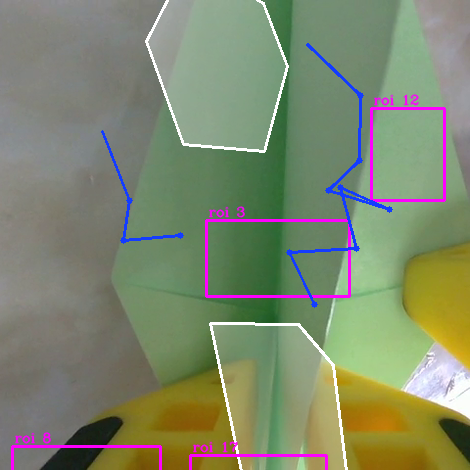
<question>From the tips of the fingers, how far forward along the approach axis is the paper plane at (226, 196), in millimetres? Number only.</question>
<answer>14</answer>
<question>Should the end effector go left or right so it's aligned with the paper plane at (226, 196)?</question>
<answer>left</answer>
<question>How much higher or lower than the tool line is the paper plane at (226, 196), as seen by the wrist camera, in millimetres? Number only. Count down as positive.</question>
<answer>-42</answer>
